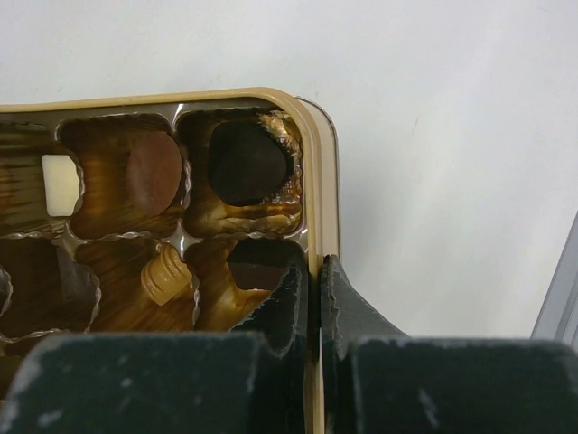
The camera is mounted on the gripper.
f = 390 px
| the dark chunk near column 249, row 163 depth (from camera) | 6 inches |
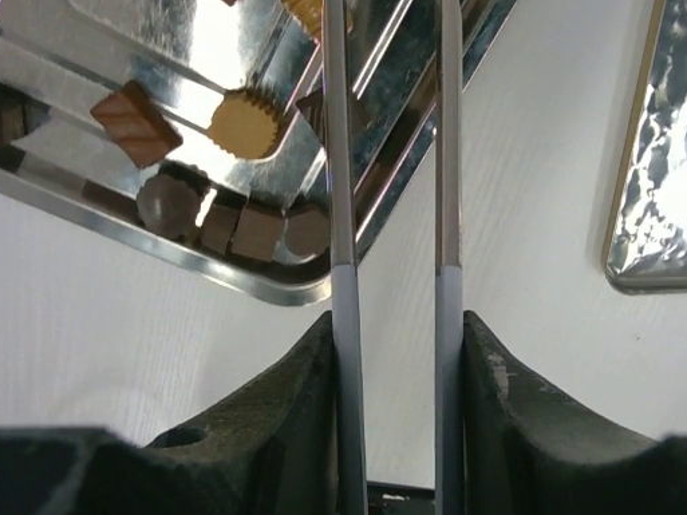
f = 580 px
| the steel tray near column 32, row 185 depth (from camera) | 11 inches |
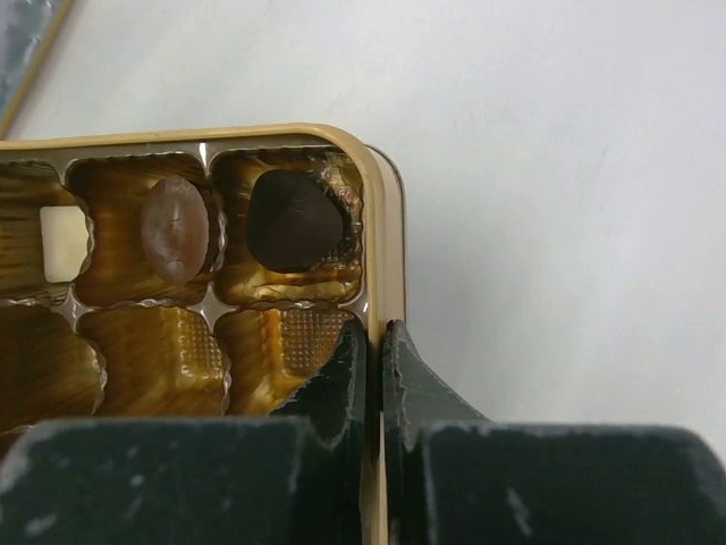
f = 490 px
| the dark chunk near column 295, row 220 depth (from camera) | 6 inches |
